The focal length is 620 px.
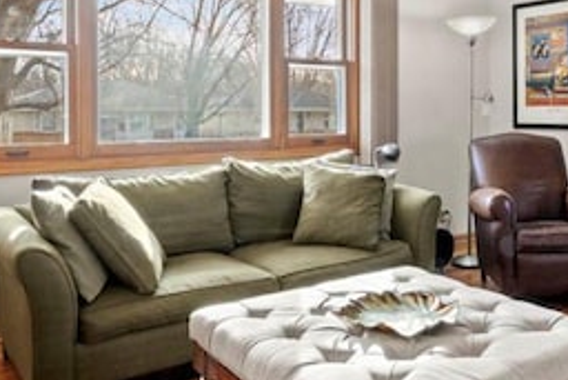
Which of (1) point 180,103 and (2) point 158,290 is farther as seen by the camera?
(1) point 180,103

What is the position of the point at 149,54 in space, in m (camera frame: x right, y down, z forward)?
(-0.80, -0.84, 3.82)

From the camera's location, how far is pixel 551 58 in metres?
4.57

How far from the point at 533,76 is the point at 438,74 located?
77 centimetres

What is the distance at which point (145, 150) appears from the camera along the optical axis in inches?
149

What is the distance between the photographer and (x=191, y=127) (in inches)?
158

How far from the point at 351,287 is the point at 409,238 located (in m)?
1.13

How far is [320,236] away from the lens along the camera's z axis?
333cm

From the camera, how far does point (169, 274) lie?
9.50ft

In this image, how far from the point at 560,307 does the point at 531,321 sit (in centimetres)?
172

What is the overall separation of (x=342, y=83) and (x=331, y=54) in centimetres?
23

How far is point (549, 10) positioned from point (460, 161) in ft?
4.67

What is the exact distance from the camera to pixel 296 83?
4380mm

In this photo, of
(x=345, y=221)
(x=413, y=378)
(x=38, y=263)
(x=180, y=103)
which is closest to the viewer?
(x=413, y=378)

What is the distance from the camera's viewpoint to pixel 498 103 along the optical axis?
509 centimetres

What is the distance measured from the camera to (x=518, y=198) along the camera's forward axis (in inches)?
150

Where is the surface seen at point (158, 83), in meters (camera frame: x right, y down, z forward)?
(-0.75, -0.67, 3.87)

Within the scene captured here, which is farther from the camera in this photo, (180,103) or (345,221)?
(180,103)

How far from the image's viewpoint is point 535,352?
1699 mm

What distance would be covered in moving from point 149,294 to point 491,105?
3584mm

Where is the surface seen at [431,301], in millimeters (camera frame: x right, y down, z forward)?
(508, 367, 2100)

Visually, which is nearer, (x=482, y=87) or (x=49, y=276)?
(x=49, y=276)

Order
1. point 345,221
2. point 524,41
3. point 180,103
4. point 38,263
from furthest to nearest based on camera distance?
point 524,41 > point 180,103 > point 345,221 > point 38,263
